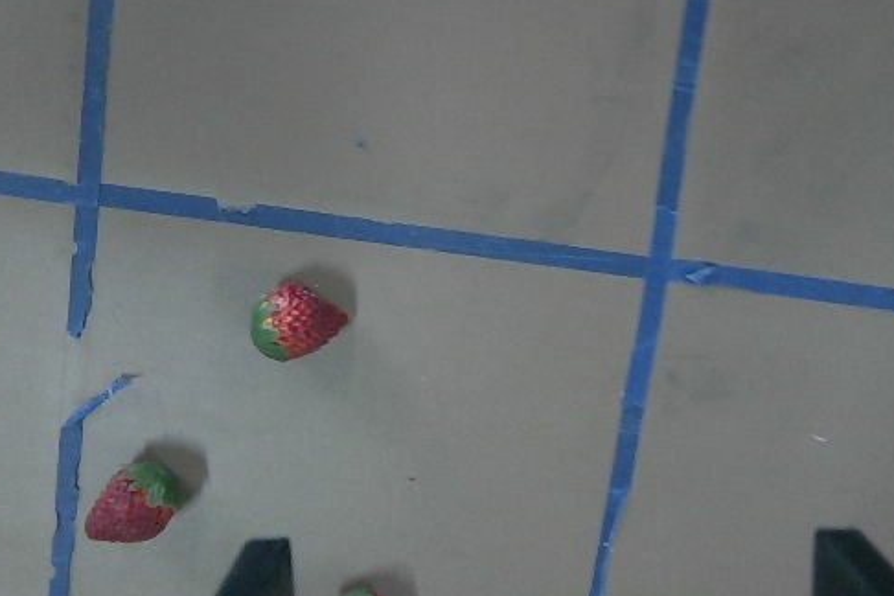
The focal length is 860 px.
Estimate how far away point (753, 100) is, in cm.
35.7
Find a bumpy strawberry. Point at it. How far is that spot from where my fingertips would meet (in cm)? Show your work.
Where the fingertips would meet: at (547, 553), depth ≈ 16.0 cm
Bumpy strawberry: at (138, 501), depth ≈ 35.3 cm
Forward = object depth - fingertip depth = 35.3 - 16.0 = 19.3 cm
Right of the fingertips ≈ -15.5 cm
Down from the fingertips ≈ 4.8 cm
Distance = √(forward² + right² + down²) = √(19.3² + (-15.5)² + 4.8²) = 25.2 cm
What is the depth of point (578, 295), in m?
0.369
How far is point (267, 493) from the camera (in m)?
0.382
